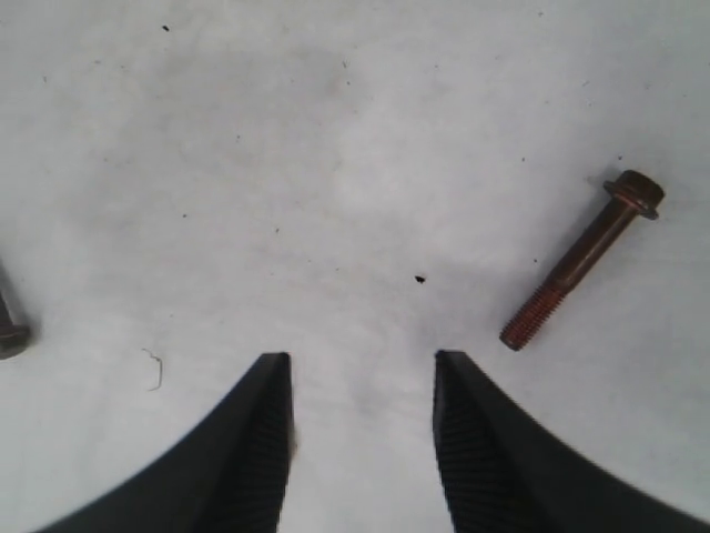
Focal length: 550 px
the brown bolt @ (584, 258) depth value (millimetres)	190
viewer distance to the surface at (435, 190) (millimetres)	214
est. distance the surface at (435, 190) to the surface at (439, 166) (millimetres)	10
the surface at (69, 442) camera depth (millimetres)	248
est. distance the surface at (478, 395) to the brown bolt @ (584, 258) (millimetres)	114
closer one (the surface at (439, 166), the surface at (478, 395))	surface at (478, 395)
